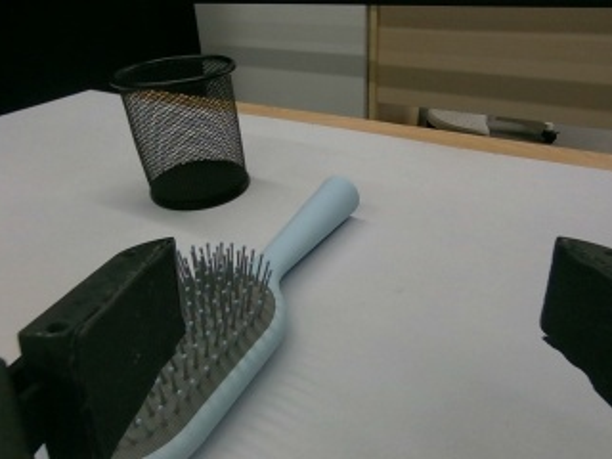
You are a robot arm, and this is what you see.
When the cup at 176,90 is spotted before the brush handle at 331,205 during a straight side-to-side glance across the photo, toward which side, right or left, is the glance moving?
right

After releasing the cup at 176,90, which way in the camera image should the wrist move to get to the brush handle at 331,205, right or left?
right

Calling sorted(objects, key=lambda o: o.y) on pixel coordinates with y pointing down, which is first, the brush handle at 331,205 or the cup at 176,90?
the cup

